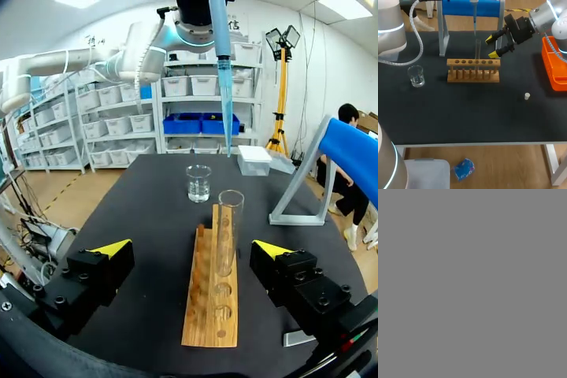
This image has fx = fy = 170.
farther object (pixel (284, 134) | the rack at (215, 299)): pixel (284, 134)
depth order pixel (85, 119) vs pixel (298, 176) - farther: pixel (85, 119)
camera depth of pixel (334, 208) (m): 1.3
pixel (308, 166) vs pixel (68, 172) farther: pixel (68, 172)
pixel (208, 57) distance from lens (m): 1.4
